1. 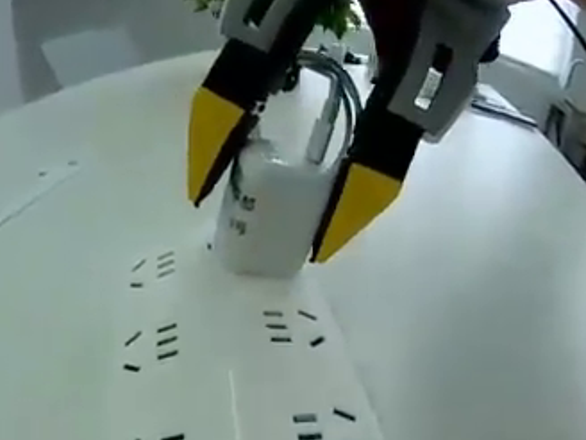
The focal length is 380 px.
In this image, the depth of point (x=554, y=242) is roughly 27.9 centimeters.
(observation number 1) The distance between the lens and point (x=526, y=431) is 12.7 centimeters.
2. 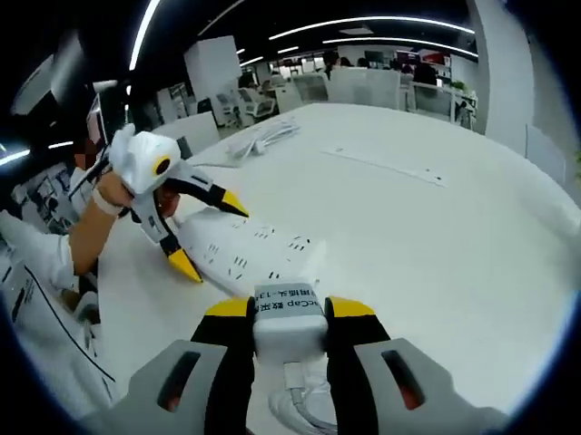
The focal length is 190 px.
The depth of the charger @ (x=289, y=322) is 7.8 centimeters.
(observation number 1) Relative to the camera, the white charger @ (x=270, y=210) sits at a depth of 14.1 centimeters.
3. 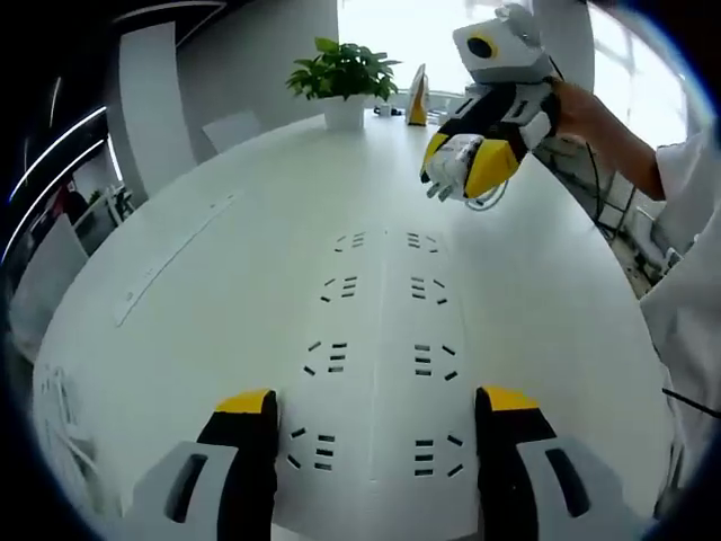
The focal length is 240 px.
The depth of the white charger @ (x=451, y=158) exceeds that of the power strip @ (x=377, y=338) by 3.7 centimeters.
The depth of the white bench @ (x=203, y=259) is 22.2 centimeters.
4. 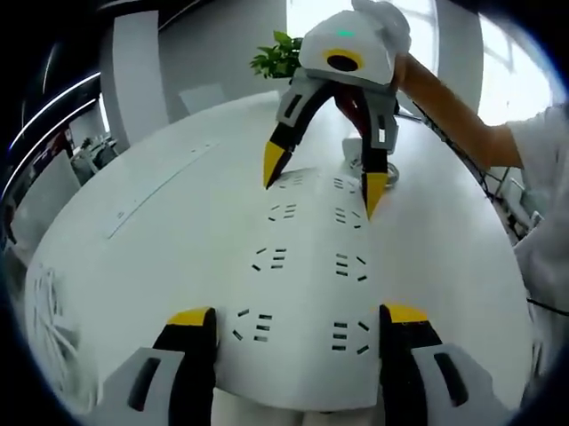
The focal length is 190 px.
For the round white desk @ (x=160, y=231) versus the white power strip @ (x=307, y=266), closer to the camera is the white power strip.
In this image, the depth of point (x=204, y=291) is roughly 13.2 centimeters.
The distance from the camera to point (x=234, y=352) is 7.3 centimeters.
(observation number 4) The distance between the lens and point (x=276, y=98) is 88.3 centimeters.
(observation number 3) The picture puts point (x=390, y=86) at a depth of 60.1 centimeters.
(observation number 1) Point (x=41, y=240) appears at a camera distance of 23.0 centimeters.
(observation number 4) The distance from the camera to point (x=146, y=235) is 17.5 centimeters.
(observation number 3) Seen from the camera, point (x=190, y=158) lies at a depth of 152.3 centimeters.
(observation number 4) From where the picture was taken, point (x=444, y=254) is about 14.5 centimeters away.
